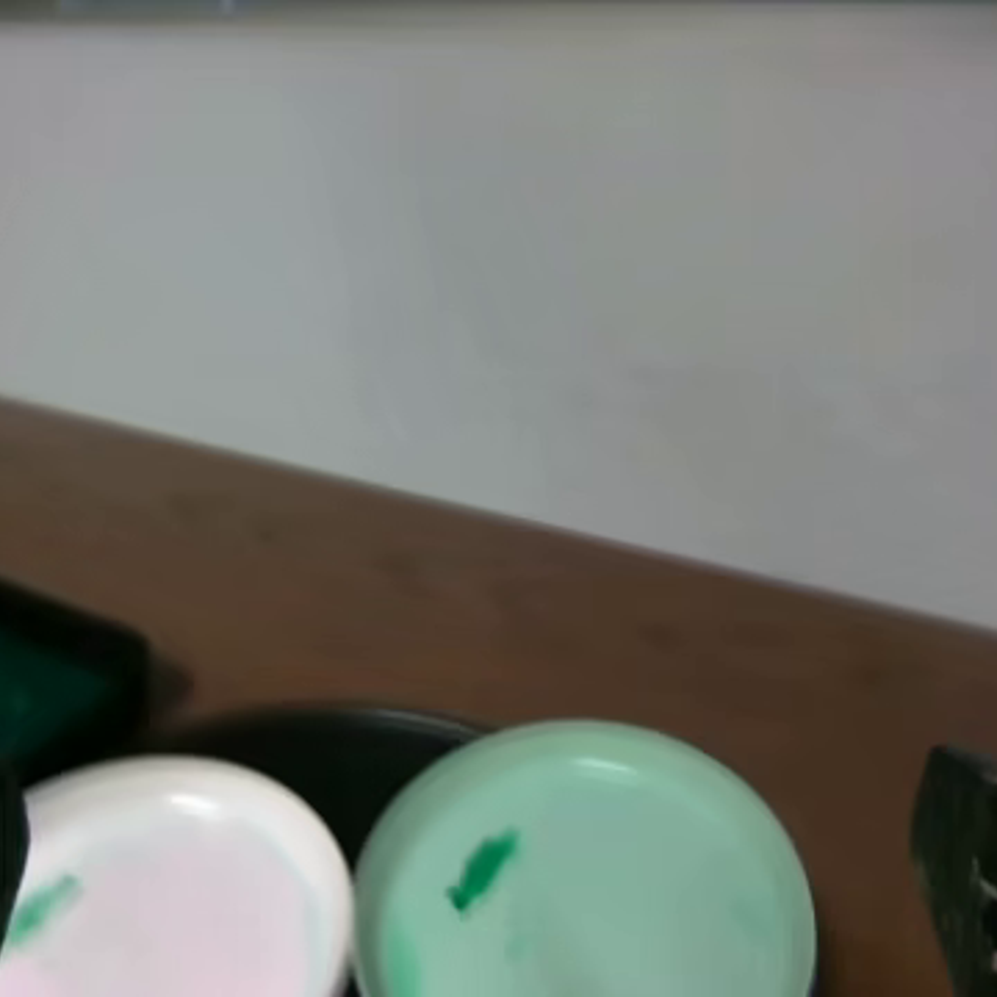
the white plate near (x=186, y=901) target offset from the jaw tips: 11.9 centimetres to the left, 25.7 centimetres down and 21.3 centimetres forward
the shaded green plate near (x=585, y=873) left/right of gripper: right
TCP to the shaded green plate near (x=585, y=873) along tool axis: 22.3 centimetres
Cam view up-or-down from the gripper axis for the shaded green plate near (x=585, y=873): down
